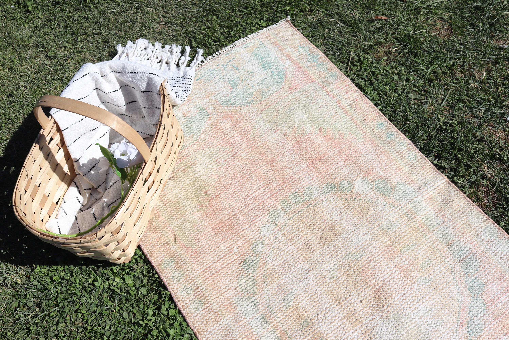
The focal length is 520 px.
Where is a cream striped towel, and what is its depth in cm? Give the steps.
Pixel: (128, 105)
Edges: (53, 232), (157, 42)
Span in the image = √((157 - 53)² + (232 - 42)²) = 217 px
Actual span ≈ 59.1 cm
Depth = focal length · actual span / span in the image = 520 · 59.1 / 217 = 141.6 cm
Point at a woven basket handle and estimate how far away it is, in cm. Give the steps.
Pixel: (93, 116)
Edges: (38, 99), (149, 150)
Span in the image = √((149 - 38)² + (150 - 99)²) = 122 px
Actual span ≈ 27.5 cm
Depth = focal length · actual span / span in the image = 520 · 27.5 / 122 = 117.2 cm
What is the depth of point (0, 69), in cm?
171.4
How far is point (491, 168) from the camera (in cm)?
153.7
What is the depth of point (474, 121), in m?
1.609
